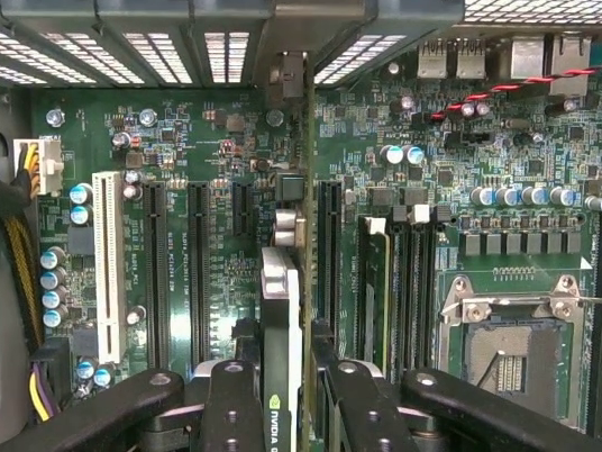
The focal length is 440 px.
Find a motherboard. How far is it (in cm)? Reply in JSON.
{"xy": [454, 232], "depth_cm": 21.7}
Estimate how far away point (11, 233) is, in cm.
18.4
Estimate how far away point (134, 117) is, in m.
0.204
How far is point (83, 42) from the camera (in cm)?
11.7
